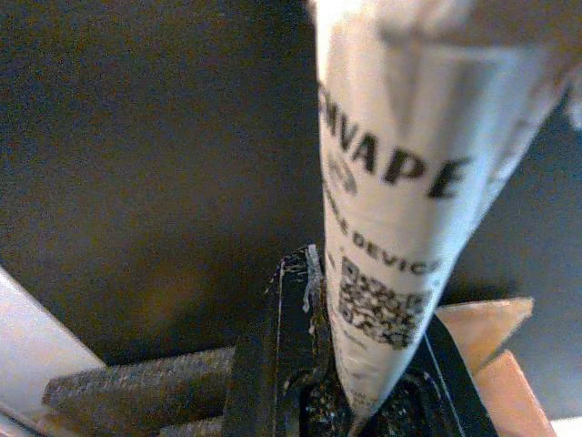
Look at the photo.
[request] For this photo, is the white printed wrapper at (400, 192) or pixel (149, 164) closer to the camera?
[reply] the white printed wrapper at (400, 192)
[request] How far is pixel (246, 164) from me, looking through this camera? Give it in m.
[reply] approx. 0.237 m
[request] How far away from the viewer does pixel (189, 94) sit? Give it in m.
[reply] approx. 0.201 m
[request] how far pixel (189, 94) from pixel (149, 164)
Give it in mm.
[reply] approx. 58 mm
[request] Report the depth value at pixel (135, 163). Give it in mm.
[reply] approx. 233 mm
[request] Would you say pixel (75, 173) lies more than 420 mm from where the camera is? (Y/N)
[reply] N
